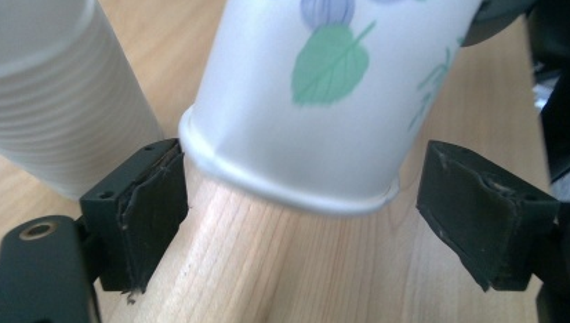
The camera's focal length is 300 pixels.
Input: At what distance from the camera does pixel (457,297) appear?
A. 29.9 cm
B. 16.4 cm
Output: B
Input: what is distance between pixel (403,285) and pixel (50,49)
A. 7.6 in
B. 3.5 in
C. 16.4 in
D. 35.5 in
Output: A
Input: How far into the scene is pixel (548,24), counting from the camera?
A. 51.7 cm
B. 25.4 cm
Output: B
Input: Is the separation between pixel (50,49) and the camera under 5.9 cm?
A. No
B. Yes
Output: A
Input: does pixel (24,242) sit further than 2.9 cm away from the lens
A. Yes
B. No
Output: A
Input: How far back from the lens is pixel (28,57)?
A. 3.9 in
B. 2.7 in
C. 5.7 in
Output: A
